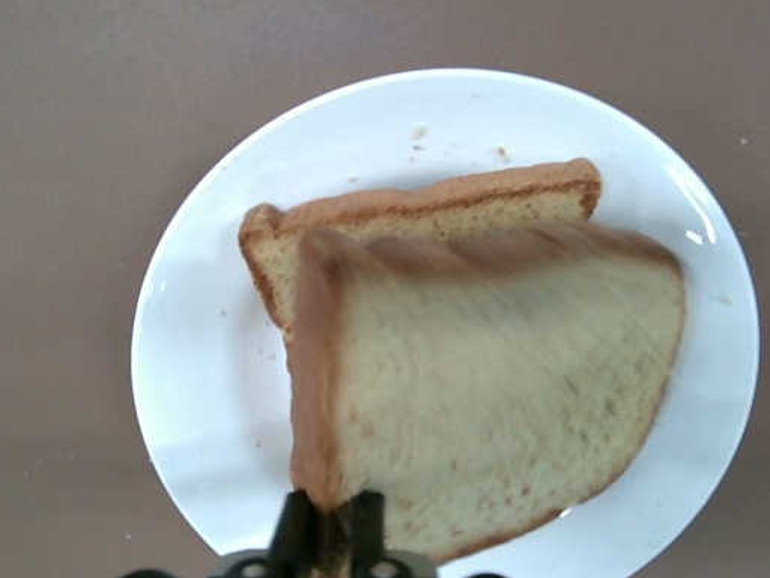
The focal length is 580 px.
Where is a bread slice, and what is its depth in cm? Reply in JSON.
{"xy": [480, 381], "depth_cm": 16.5}
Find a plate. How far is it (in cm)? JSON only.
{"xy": [209, 375], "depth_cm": 21.9}
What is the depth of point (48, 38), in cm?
20.6
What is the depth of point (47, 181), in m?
0.22
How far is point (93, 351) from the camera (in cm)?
24.4
